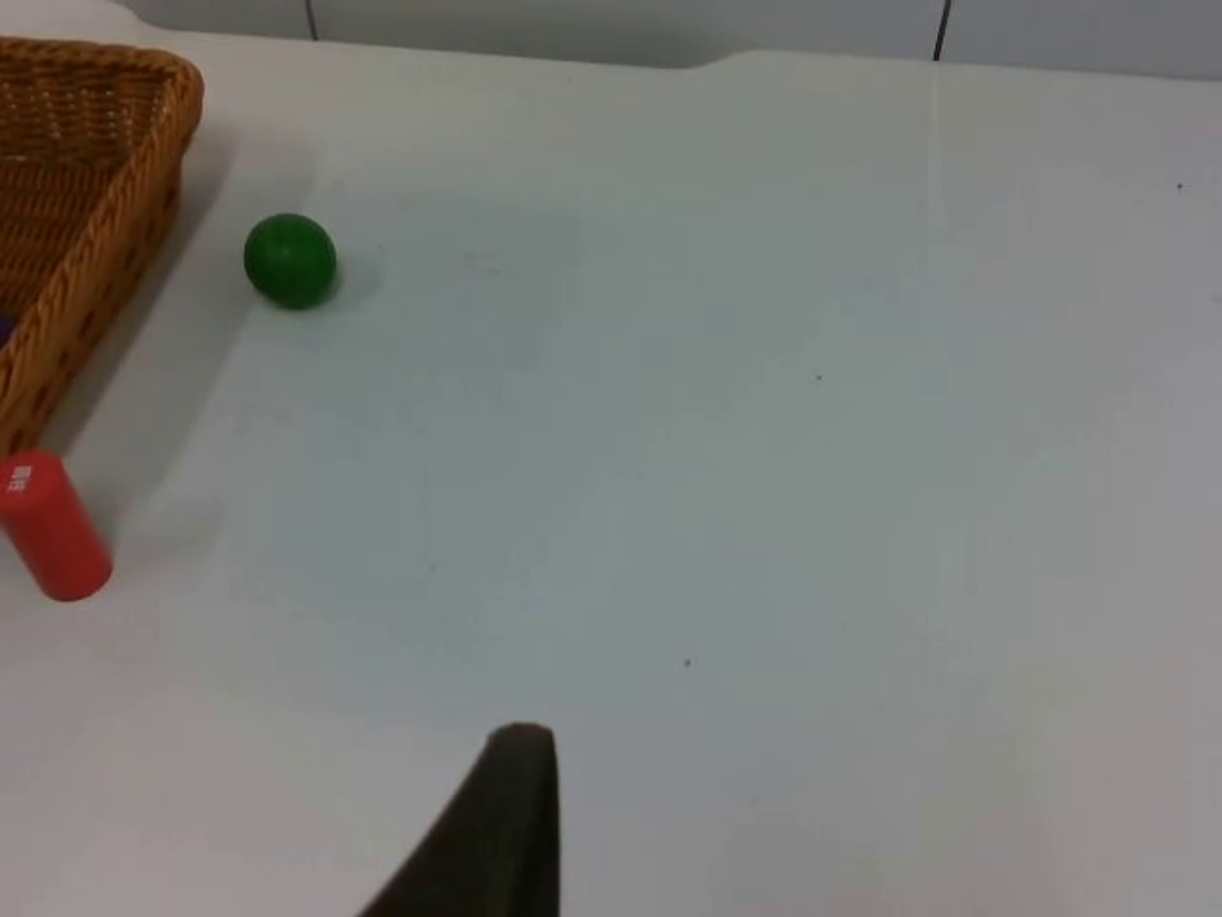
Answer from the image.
**Hey, how wide's the green ball near (291, 249) (centimeters)?**
approx. 4.1 centimetres

**Roughly how far is the green ball near (291, 249) from the basket near (100, 119) in the actual scene (centimeters)?**
approx. 16.4 centimetres

